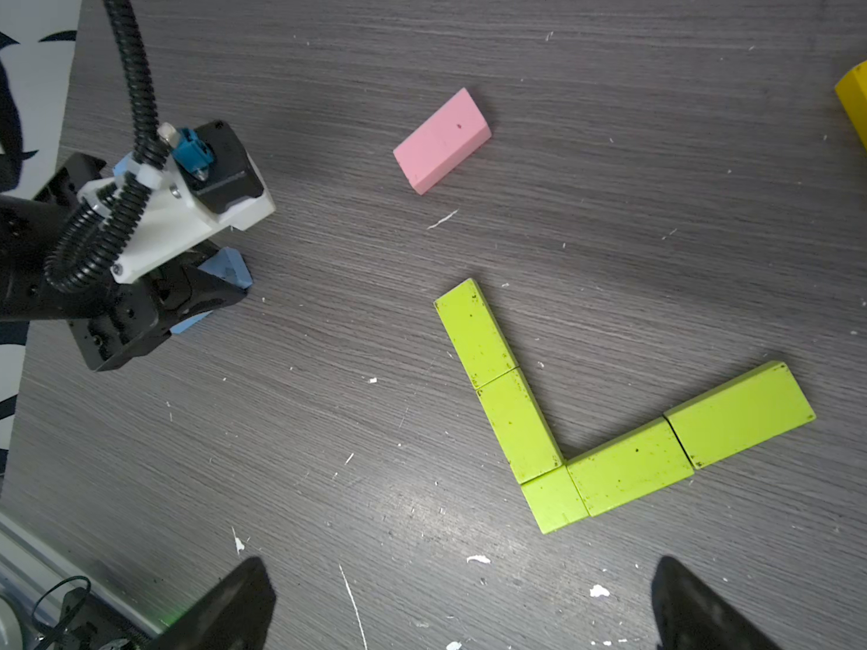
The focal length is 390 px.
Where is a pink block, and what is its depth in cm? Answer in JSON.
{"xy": [453, 133], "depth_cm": 25.0}
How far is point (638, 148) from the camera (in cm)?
23.1
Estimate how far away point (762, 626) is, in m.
0.210
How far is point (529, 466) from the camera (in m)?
0.235
